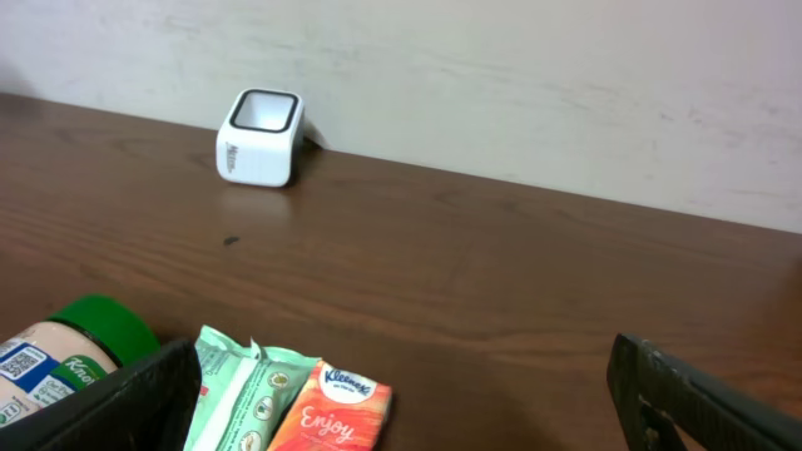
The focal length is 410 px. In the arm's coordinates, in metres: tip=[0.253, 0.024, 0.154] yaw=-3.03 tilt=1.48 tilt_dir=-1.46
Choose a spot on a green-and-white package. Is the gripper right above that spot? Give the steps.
Green-and-white package: at (255, 376)
Going straight down, the gripper lands: below the picture
Error right in the picture ≈ -0.070 m
Error up in the picture ≈ 0.094 m
Picture right, in the arm's axes = (cos(yaw), sin(yaw)) = (cos(-3.03), sin(-3.03)) = (-0.994, -0.111)
Picture up, in the arm's axes = (-sin(yaw), cos(yaw)) = (0.111, -0.994)
Move = error right · picture right + error up · picture up = -0.070 · (-0.994, -0.111) + 0.094 · (0.111, -0.994) = (0.080, -0.086) m
New position = tip + move = (0.253, 0.024) + (0.080, -0.086) = (0.333, -0.062) m
Distance to move = √(0.080² + (-0.086)²) = 0.117 m
Lined up (within 0.02 m)? 0.117 ≥ 0.02, so no
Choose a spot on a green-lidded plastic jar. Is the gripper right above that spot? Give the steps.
Green-lidded plastic jar: at (93, 338)
Going straight down, the gripper lands: below the picture
Error right in the picture ≈ -0.151 m
Error up in the picture ≈ 0.087 m
Picture right, in the arm's axes = (cos(yaw), sin(yaw)) = (cos(-3.03), sin(-3.03)) = (-0.994, -0.111)
Picture up, in the arm's axes = (-sin(yaw), cos(yaw)) = (0.111, -0.994)
Move = error right · picture right + error up · picture up = -0.151 · (-0.994, -0.111) + 0.087 · (0.111, -0.994) = (0.160, -0.070) m
New position = tip + move = (0.253, 0.024) + (0.160, -0.070) = (0.413, -0.046) m
Distance to move = √(0.160² + (-0.070)²) = 0.175 m
Lined up (within 0.02 m)? 0.175 ≥ 0.02, so no
